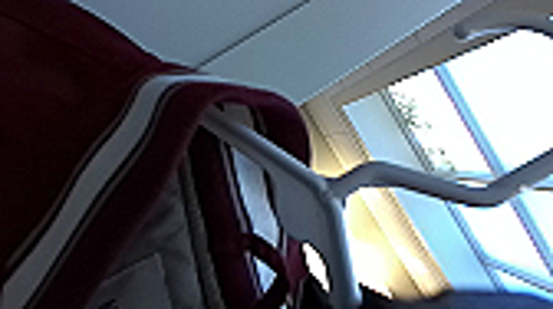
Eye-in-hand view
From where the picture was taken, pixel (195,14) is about 30cm away.
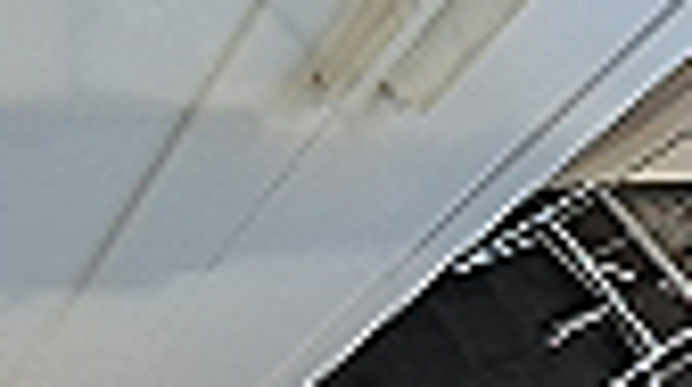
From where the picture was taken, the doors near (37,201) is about 42cm away.
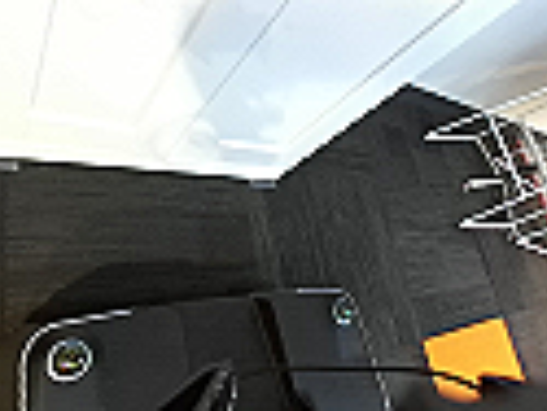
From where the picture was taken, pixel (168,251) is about 97cm away.
